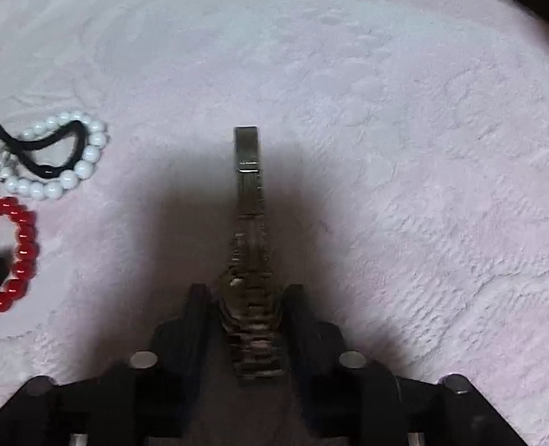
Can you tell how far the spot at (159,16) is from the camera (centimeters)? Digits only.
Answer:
24.1
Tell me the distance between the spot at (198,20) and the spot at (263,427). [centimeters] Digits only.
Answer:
26.1
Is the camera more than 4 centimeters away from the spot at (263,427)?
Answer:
Yep
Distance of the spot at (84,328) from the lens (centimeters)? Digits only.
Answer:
11.7
